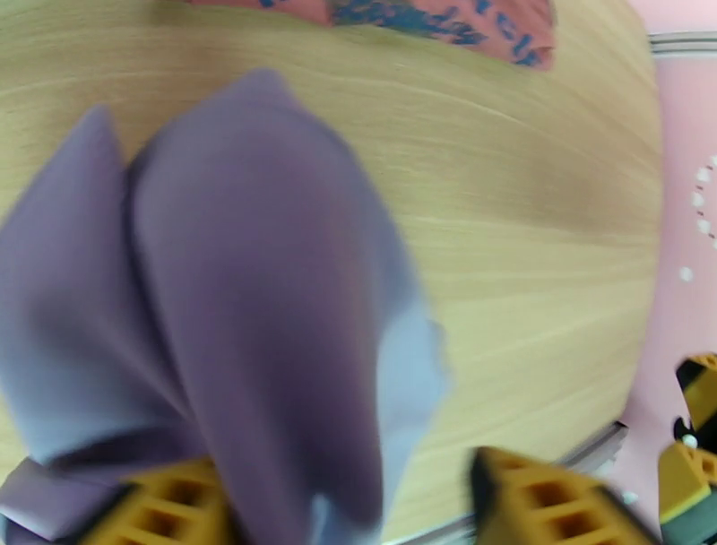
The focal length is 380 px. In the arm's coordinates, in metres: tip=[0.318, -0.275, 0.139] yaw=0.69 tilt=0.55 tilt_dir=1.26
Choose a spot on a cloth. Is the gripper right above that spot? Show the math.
Cloth: at (511, 30)
Where the gripper would land: (258, 328)
Offset right in the image ≈ 0.160 m
Offset up in the image ≈ 0.199 m
Image right, in the arm's axes = (cos(yaw), sin(yaw)) = (cos(0.69), sin(0.69)) = (0.771, 0.637)
Image up, in the arm's axes = (-sin(yaw), cos(yaw)) = (-0.637, 0.771)
Move = offset right × image right + offset up × image up = 0.160 × (0.771, 0.637) + 0.199 × (-0.637, 0.771) = (-0.003, 0.255) m
New position = tip + move = (0.318, -0.275) + (-0.003, 0.255) = (0.315, -0.020) m
Distance to move = √((-0.003)² + 0.255²) = 0.255 m
Lined up (within 0.02 m)? 0.255 ≥ 0.02, so no
